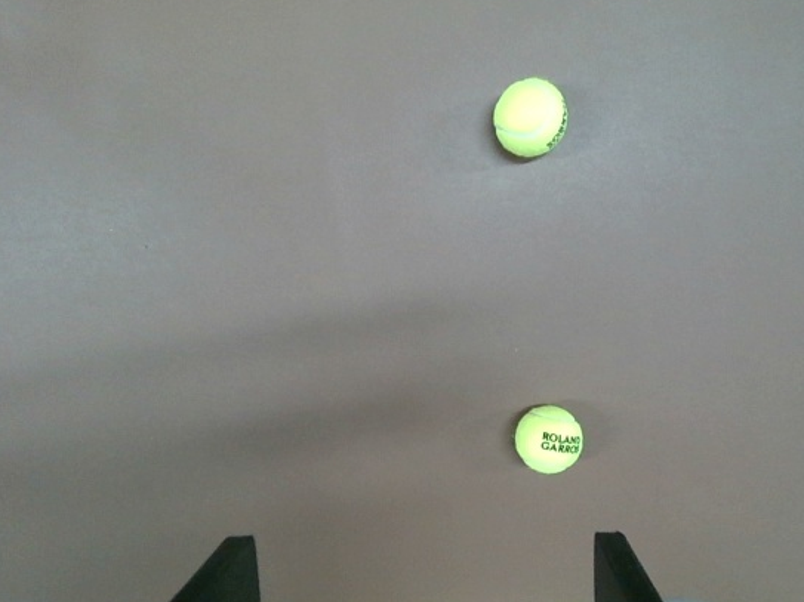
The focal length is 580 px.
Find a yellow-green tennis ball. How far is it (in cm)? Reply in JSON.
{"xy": [530, 114], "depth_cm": 50.0}
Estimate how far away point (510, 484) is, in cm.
63.6
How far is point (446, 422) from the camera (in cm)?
62.1
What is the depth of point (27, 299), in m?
0.595
